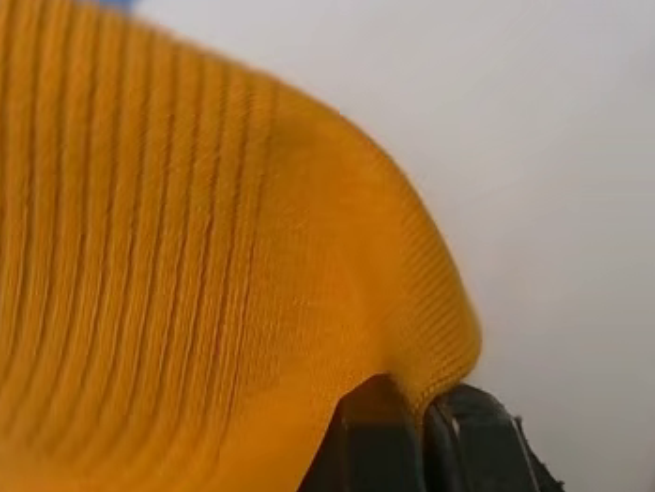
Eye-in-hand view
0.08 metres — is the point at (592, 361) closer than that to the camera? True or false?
False.
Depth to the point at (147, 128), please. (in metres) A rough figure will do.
About 0.10 metres.
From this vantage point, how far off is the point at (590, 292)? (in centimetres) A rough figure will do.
About 13 centimetres.
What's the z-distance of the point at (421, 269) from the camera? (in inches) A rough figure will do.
About 4 inches.
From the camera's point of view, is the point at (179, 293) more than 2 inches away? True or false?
True.
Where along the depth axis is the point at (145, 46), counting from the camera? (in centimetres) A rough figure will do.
About 10 centimetres.
